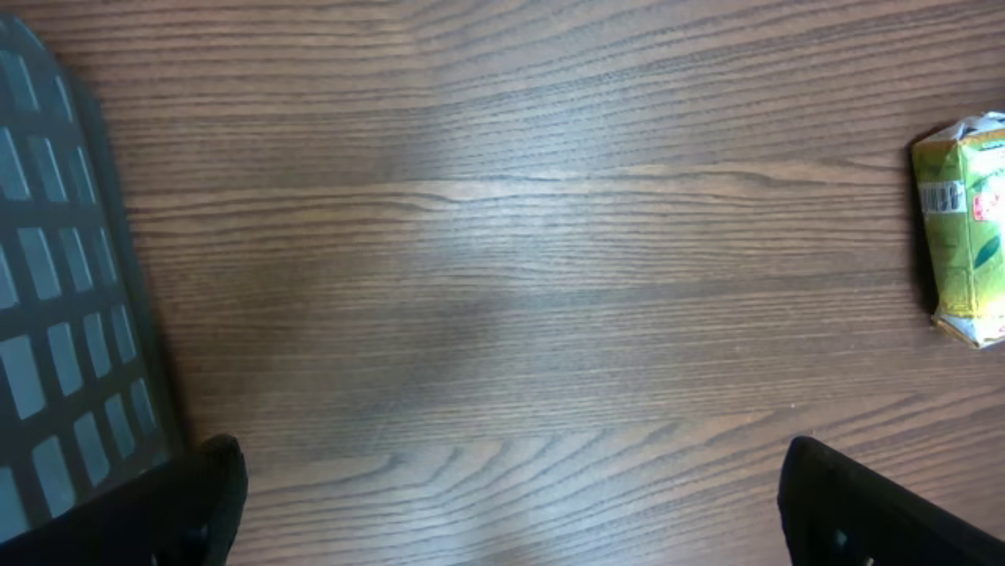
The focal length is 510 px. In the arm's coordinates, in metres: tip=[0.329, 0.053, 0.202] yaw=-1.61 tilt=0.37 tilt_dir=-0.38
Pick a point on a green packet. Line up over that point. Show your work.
Green packet: at (958, 156)
Spot straight below the gripper: (458, 301)
Offset right in the image ≈ 0.290 m
Offset up in the image ≈ 0.088 m
Image right, in the arm's axes = (cos(yaw), sin(yaw)) = (cos(-1.61), sin(-1.61)) = (-0.039, -0.999)
Image up, in the arm's axes = (-sin(yaw), cos(yaw)) = (0.999, -0.039)
Move = offset right × image right + offset up × image up = 0.290 × (-0.039, -0.999) + 0.088 × (0.999, -0.039) = (0.077, -0.293) m
Goal = tip + move = (0.329, 0.053) + (0.077, -0.293) = (0.406, -0.240) m
Length of the move = √(0.077² + (-0.293)²) = 0.303 m
Lined up before moving (within 0.02 m)? 0.303 ≥ 0.02, so no
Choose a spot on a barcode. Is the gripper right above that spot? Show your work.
Barcode: at (944, 195)
Spot straight below the gripper: (458, 301)
Offset right in the image ≈ 0.294 m
Offset up in the image ≈ 0.067 m
Image right, in the arm's axes = (cos(yaw), sin(yaw)) = (cos(-1.61), sin(-1.61)) = (-0.039, -0.999)
Image up, in the arm's axes = (-sin(yaw), cos(yaw)) = (0.999, -0.039)
Move = offset right × image right + offset up × image up = 0.294 × (-0.039, -0.999) + 0.067 × (0.999, -0.039) = (0.055, -0.296) m
Goal = tip + move = (0.329, 0.053) + (0.055, -0.296) = (0.384, -0.243) m
Length of the move = √(0.055² + (-0.296)²) = 0.301 m
Lined up (within 0.02 m)? 0.301 ≥ 0.02, so no
